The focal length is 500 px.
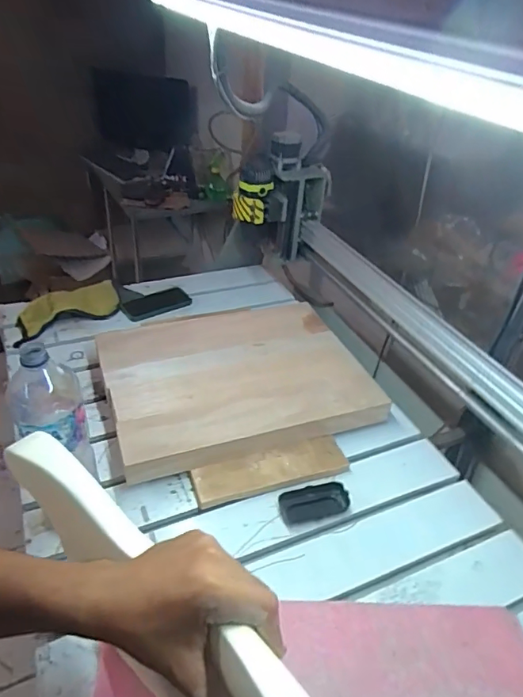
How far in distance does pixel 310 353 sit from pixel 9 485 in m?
1.298

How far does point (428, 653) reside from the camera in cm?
63.2

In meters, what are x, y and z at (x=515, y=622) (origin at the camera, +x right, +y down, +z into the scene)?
(0.339, 0.366, 0.672)

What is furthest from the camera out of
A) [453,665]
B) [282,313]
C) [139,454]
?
[282,313]

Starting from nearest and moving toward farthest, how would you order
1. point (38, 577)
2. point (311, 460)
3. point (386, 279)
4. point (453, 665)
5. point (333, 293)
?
point (38, 577) < point (453, 665) < point (311, 460) < point (386, 279) < point (333, 293)

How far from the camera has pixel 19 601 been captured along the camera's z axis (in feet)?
1.183

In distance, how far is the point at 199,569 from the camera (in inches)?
13.37

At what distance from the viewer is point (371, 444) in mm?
921

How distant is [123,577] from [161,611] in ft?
0.145

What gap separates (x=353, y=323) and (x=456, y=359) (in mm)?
585

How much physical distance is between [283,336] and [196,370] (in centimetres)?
22.3

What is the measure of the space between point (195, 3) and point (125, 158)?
1.584 m

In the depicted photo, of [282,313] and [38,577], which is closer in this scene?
[38,577]

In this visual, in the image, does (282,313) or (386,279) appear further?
(282,313)

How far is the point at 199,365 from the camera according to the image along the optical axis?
3.148 ft

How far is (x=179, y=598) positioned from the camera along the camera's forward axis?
0.329 metres

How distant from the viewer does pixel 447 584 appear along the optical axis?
709mm

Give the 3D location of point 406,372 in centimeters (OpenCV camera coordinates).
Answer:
(36.2, 6.1, 126.2)

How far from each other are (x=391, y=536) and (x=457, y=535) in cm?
10.5

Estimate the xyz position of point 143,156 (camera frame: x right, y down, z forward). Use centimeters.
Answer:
(-47.9, -78.2, 205.1)

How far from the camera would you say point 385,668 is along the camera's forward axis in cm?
61.6

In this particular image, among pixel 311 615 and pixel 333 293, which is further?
pixel 333 293

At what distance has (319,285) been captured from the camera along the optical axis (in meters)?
1.376
